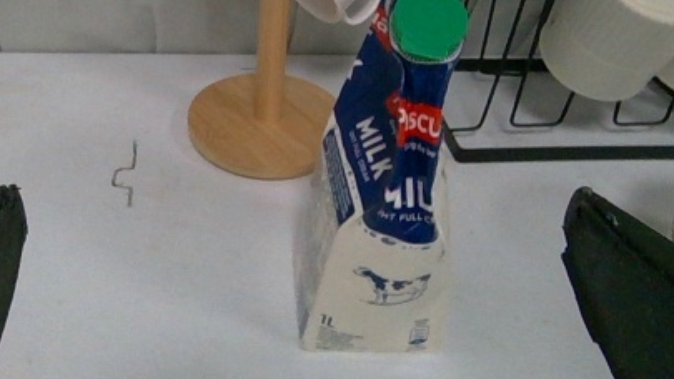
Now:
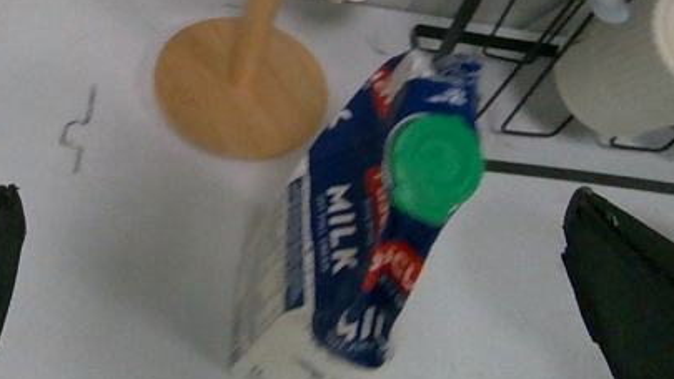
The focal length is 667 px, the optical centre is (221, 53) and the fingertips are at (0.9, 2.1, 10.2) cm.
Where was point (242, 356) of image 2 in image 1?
[310, 312]
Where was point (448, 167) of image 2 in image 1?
[438, 17]
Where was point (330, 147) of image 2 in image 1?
[352, 95]
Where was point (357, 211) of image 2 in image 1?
[384, 131]
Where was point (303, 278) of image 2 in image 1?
[350, 193]
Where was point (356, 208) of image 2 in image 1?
[383, 130]
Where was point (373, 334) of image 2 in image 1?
[418, 204]
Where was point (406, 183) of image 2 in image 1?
[409, 37]
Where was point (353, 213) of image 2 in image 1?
[381, 134]
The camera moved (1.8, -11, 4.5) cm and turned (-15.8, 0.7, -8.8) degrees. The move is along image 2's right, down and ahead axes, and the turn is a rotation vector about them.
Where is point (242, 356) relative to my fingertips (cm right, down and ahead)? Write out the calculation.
Match in image 1: (310, 312)
Lens distortion: small
With the camera's turn undone = (310, 312) rotated by (15.8, -0.7, 8.8) degrees = (272, 126)
Disparity in y = 126 − 356 = -230 px
Pixels from centre = 126 − 53 = 73 px
Depth = (focal length × move down − pixels from centre × move ahead) / disparity = (667 × (-11) − 73 × 4.5) / (-230) = (-7337 − 328.5) / (-230) = -7665.5 / (-230) = 33.3 cm
Right of the camera ≈ 1.0 cm
Down from the camera ≈ 15.3 cm
From the fingertips = (right, down, depth) − fingertips = (1.0, 15.3, 33.3) − (0.9, 2.1, 10.2) = (0.1, 13.2, 23.1) cm
Would the fingertips close on that exact spot? no
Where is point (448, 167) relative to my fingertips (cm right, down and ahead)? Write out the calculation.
Match in image 1: (438, 17)
Lens distortion: small
With the camera's turn undone = (438, 17) rotated by (15.8, -0.7, 8.8) degrees = (457, -138)
Disparity in y = -138 − 167 = -305 px
Pixels from centre = -138 − 53 = -191 px
Depth = (focal length × move down − pixels from centre × move ahead) / disparity = (667 × (-11) − (-191) × 4.5) / (-305) = (-7337 − (-859.5)) / (-305) = -6477.5 / (-305) = 21.2 cm
Right of the camera = (x − centre x) × depth / focal length = (448 − 221) × 21.2 / 667 = 7.2 cm
Down from the camera = (y − centre y) × depth / focal length = (167 − 53) × 21.2 / 667 = 3.6 cm
From the fingertips = (right, down, depth) − fingertips = (7.2, 3.6, 21.2) − (0.9, 2.1, 10.2) = (6.3, 1.5, 11.0) cm
Would the fingertips close on that exact spot? no
